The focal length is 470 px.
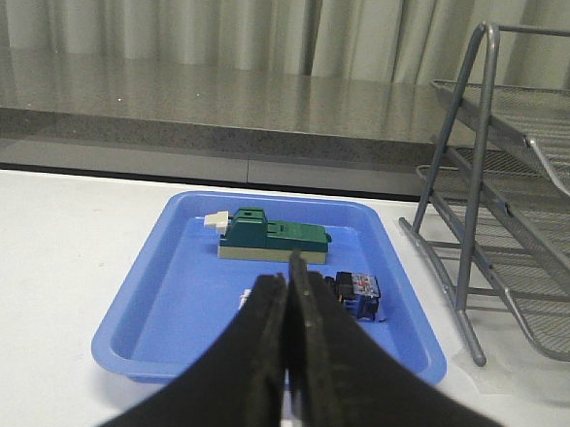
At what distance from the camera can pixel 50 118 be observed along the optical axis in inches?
26.94

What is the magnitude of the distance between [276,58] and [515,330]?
1026mm

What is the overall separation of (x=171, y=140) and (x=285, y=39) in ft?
2.27

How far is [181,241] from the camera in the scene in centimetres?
55.5

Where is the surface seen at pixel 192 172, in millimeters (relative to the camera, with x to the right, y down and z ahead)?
(-141, -63, 727)

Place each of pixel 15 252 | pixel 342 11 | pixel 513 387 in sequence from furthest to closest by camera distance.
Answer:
1. pixel 342 11
2. pixel 15 252
3. pixel 513 387

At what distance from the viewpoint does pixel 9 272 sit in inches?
18.84

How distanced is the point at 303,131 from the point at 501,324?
377mm

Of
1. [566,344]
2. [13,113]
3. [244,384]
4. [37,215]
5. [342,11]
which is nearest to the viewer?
[244,384]

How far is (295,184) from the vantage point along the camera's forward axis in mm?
737

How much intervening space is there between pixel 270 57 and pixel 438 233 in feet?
2.80

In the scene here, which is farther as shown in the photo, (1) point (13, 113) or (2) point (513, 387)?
(1) point (13, 113)

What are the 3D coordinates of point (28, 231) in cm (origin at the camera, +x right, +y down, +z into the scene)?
(-29.6, 2.0, 55.7)

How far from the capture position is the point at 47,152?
2.337 feet

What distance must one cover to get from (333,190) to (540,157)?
0.41 m

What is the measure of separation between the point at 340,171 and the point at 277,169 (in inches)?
3.80

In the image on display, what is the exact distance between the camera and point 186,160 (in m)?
0.72

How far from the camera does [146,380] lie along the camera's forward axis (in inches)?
13.48

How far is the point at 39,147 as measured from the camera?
707 mm

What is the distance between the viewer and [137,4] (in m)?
1.23

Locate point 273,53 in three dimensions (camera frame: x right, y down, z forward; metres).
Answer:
(-0.032, -0.441, 1.300)

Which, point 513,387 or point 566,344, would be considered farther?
point 566,344

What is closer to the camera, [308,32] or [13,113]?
[13,113]
